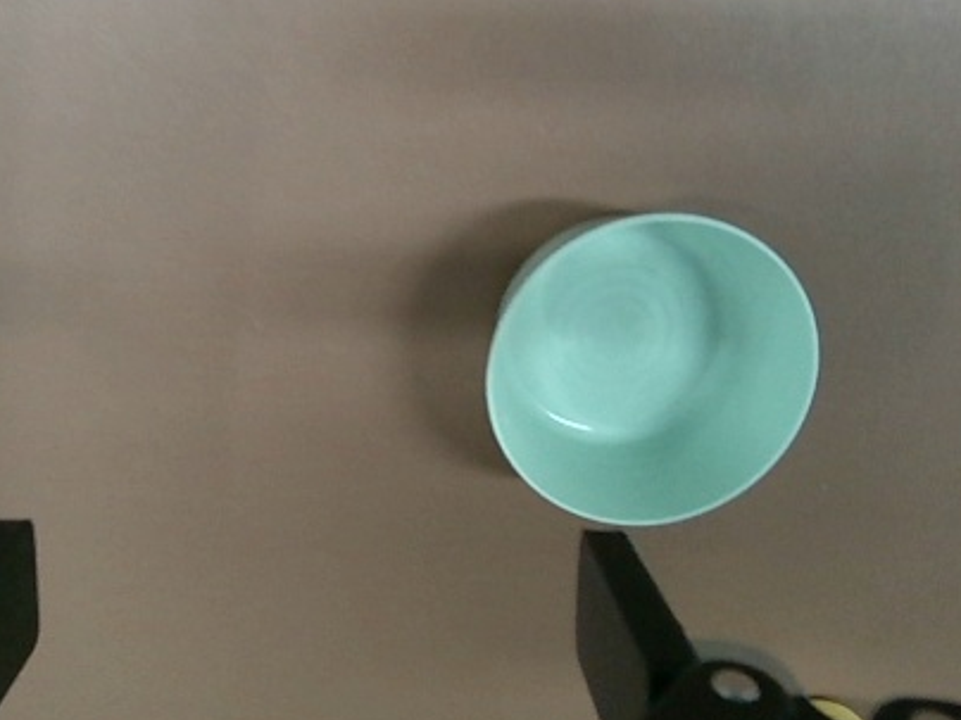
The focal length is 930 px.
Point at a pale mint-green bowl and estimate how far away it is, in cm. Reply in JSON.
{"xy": [652, 369], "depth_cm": 37.7}
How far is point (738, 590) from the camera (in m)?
0.407
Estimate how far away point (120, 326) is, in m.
0.364
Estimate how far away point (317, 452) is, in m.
0.381
